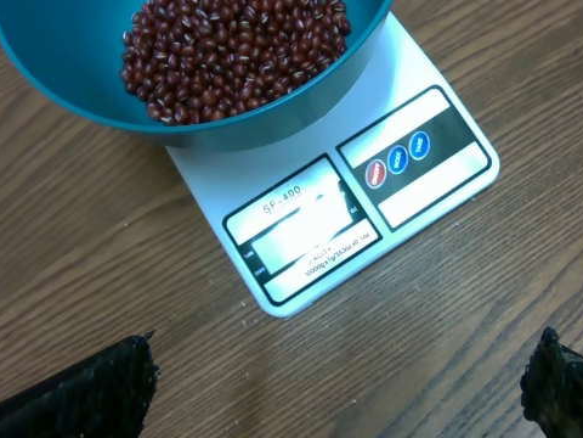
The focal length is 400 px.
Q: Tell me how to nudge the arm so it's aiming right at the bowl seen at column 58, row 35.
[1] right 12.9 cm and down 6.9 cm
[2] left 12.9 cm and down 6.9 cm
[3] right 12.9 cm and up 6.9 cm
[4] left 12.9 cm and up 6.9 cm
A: 4
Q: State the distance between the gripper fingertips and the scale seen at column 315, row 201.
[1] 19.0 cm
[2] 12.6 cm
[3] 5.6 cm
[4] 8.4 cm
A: 2
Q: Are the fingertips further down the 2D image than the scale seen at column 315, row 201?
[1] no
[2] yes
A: 2
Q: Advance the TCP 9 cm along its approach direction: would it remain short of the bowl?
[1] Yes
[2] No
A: 1
